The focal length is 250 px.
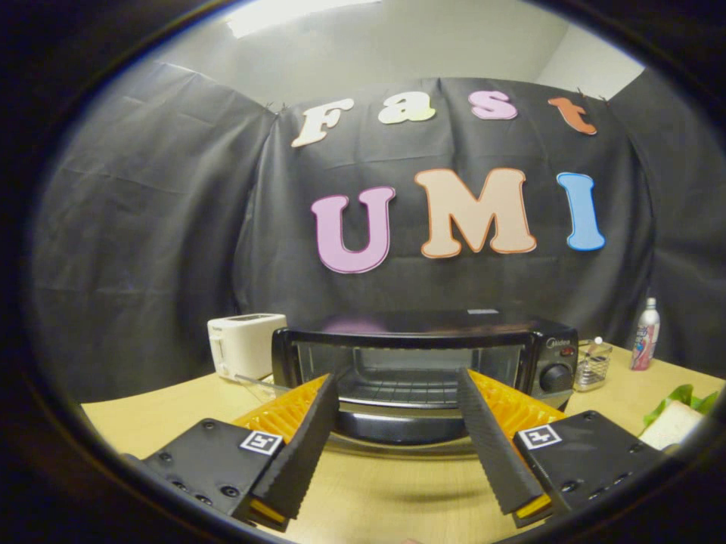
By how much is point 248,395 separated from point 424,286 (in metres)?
0.570

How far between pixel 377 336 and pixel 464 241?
55.7cm

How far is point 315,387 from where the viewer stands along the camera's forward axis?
0.408 feet

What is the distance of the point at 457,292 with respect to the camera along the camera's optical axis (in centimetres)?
67.0

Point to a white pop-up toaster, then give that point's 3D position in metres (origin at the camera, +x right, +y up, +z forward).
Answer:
(243,344), at (-0.269, -0.176, 0.482)

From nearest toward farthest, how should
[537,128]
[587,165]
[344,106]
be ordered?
[587,165]
[537,128]
[344,106]

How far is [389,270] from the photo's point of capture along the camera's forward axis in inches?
29.27

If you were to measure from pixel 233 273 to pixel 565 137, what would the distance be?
1.412 metres

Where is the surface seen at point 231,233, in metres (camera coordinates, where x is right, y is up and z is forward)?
(-0.524, 0.173, 0.867)

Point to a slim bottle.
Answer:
[645, 332]

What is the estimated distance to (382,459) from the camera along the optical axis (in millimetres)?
223

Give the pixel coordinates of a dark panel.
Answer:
[402, 427]

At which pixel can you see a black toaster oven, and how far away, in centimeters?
[553,351], 16.7 centimeters

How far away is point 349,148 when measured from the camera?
846 millimetres

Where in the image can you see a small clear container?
(591,366)

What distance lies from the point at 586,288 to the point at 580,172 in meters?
0.471

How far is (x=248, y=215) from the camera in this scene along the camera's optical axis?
932mm

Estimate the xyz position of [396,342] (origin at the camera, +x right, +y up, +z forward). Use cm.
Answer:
(2.9, -7.4, 21.6)

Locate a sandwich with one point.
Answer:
(671,425)

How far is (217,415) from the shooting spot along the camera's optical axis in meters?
0.316

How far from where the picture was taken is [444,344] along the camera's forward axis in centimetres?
20.3

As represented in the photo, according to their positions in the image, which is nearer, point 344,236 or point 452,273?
point 452,273

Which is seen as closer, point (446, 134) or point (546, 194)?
point (546, 194)
